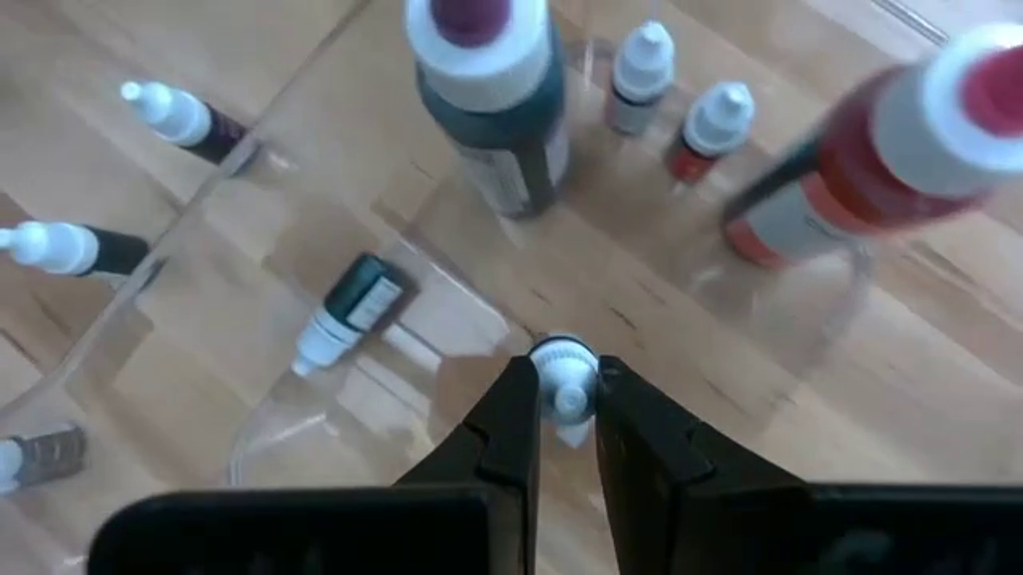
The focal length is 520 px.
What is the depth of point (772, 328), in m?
0.19
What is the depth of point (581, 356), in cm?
11.6
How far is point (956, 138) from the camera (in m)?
0.09
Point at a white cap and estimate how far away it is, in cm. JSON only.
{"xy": [55, 246], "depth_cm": 17.1}
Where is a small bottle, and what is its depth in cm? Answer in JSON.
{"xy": [644, 58], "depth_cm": 15.5}
